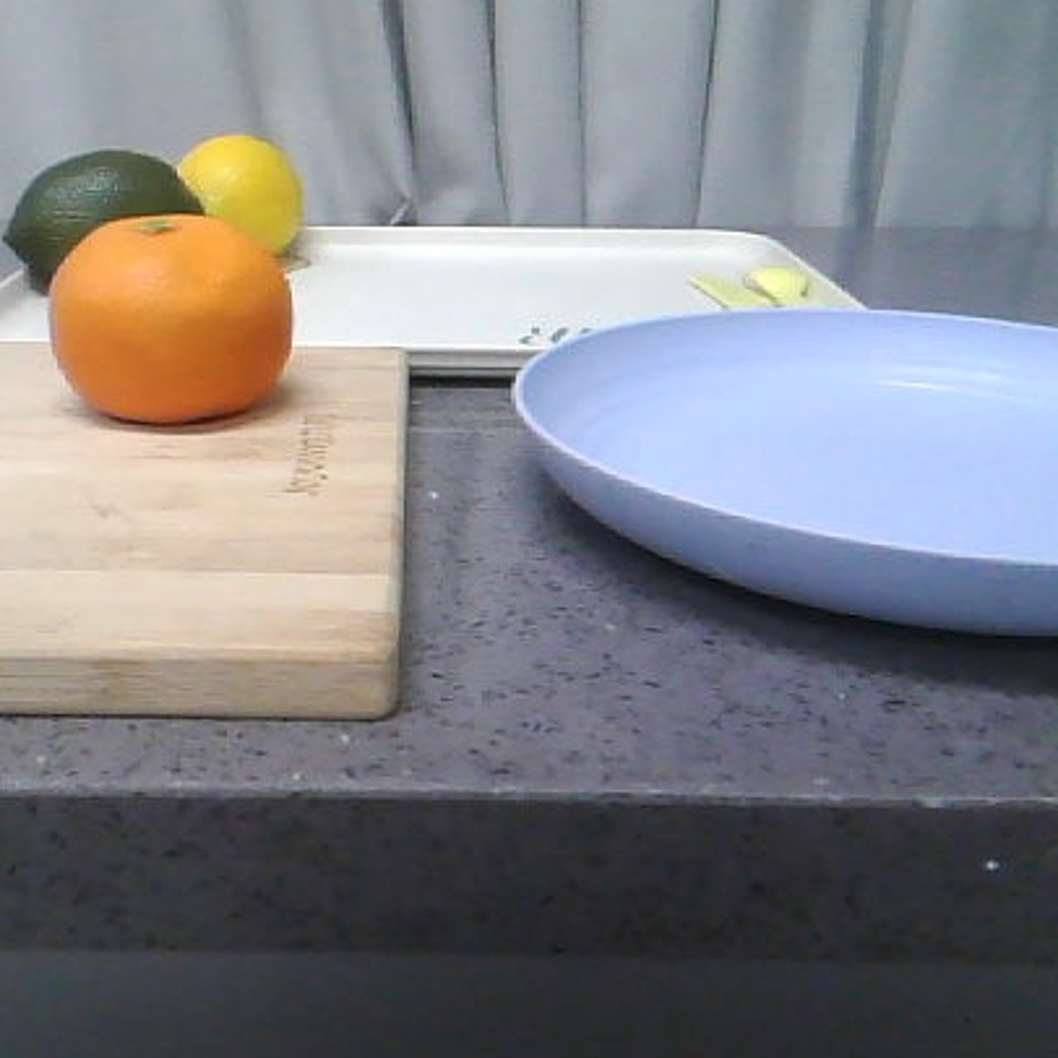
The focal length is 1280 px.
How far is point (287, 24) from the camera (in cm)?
83.2
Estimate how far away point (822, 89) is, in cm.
81.5
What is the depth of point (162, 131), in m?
0.81
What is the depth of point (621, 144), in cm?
80.7
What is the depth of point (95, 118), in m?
0.81
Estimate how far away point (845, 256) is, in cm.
85.0
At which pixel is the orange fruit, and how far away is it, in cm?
(157, 319), 36.2 cm
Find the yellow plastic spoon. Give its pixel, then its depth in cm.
(780, 285), 60.1 cm
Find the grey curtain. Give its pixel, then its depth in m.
(397, 92), 0.799 m
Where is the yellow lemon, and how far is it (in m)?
(238, 181), 0.638 m
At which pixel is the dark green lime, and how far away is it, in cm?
(74, 196), 58.4 cm
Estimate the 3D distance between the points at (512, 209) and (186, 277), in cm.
50.2
